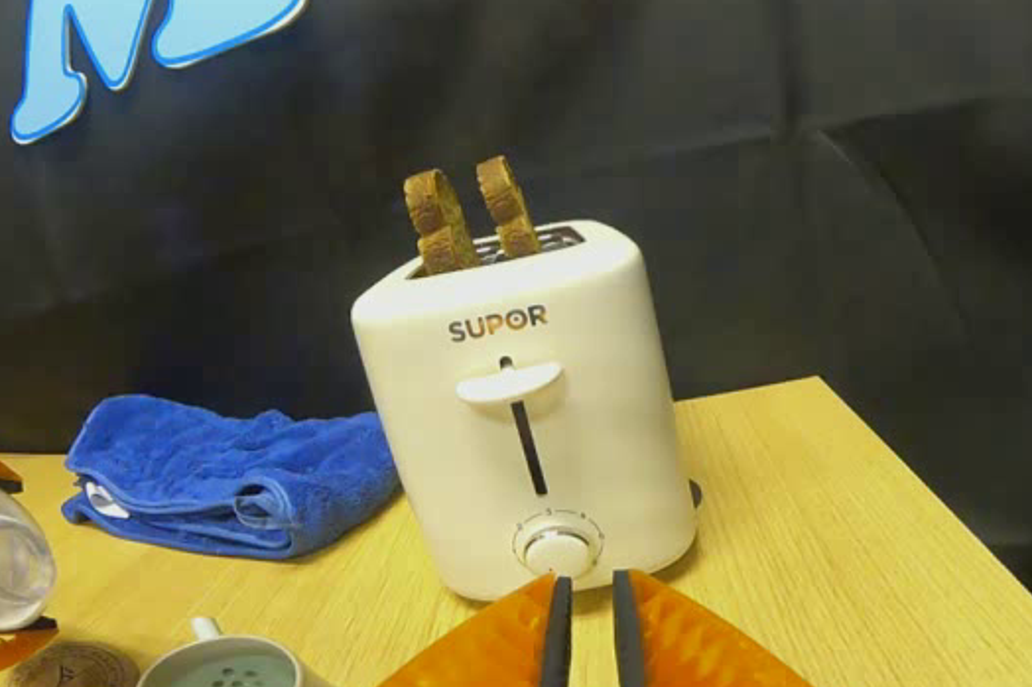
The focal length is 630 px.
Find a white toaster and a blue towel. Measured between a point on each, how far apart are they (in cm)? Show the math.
White toaster: pixel (515, 363), depth ≈ 22.3 cm
Blue towel: pixel (227, 487), depth ≈ 34.1 cm
Difference in the image plane ≈ 23.0 cm
Depth difference = 34.1 - 22.3 = 11.8 cm
Straight-line distance = √(difference in the image plane² + depth difference²) = √(23.0² + 11.8²) = 25.9 cm
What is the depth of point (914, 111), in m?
0.382
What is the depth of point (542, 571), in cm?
23.0
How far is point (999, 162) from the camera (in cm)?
34.6
